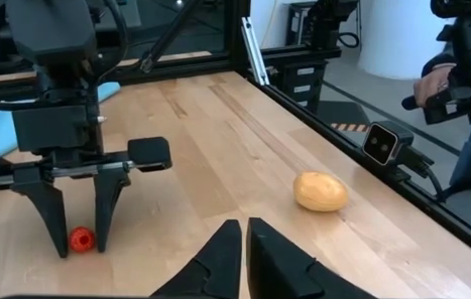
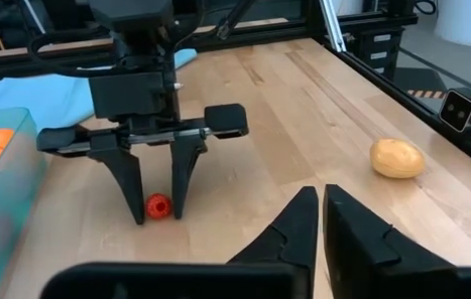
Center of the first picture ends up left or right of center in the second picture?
right
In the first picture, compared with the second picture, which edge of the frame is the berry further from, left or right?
right
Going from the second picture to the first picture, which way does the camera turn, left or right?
right
